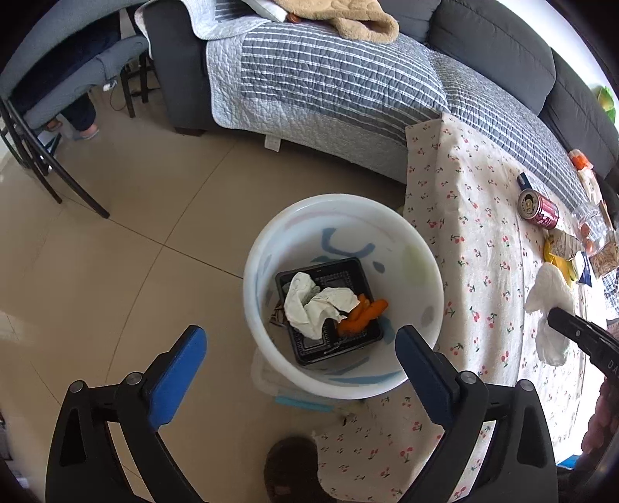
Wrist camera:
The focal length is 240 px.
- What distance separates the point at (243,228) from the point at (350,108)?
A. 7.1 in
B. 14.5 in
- B. 14.5 in
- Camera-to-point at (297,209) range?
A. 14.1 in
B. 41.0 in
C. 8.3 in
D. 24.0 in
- C. 8.3 in
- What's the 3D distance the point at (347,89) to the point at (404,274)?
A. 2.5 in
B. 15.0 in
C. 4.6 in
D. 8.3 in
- B. 15.0 in
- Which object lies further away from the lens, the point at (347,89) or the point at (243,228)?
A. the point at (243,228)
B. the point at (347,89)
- A. the point at (243,228)
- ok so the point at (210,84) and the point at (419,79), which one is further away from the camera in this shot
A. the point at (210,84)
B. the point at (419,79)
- A. the point at (210,84)
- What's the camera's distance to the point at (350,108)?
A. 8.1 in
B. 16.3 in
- B. 16.3 in
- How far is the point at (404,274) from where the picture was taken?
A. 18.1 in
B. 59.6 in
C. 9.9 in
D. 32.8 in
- C. 9.9 in
